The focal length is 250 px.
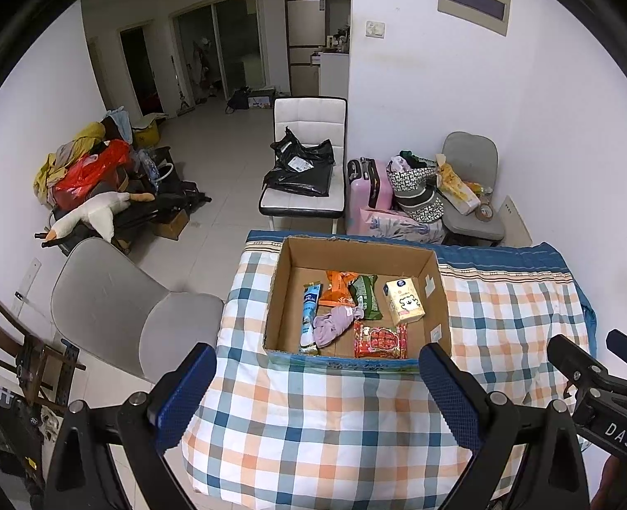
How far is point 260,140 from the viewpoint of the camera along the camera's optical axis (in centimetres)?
254.1

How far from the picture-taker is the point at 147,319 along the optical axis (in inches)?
32.04

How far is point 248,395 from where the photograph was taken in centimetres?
41.3

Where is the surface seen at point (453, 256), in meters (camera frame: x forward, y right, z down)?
(0.627, 0.386, -0.001)

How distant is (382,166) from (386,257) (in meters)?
0.914

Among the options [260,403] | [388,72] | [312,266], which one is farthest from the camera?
[388,72]

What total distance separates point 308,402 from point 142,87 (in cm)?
507.0

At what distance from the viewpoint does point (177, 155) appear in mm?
2469

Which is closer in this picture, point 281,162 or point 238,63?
point 281,162

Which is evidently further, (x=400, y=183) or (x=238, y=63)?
(x=238, y=63)

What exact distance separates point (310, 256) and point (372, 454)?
1.393 ft

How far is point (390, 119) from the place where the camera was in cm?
116.5

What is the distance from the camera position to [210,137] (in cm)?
269.6

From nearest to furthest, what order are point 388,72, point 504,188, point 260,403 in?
1. point 260,403
2. point 388,72
3. point 504,188

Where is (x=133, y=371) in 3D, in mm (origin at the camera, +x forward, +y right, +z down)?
(666, -646, 400)

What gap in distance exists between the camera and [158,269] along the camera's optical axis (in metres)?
1.475

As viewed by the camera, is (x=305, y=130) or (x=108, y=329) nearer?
(x=108, y=329)

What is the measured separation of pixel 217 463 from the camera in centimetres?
31.8

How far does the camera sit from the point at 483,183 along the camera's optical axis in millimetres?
1206

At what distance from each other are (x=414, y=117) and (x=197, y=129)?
9.700 feet

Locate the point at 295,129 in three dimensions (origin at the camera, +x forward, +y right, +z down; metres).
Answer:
(1.270, -0.101, -0.690)

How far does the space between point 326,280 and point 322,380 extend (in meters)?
0.228

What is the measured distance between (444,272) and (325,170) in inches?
35.50
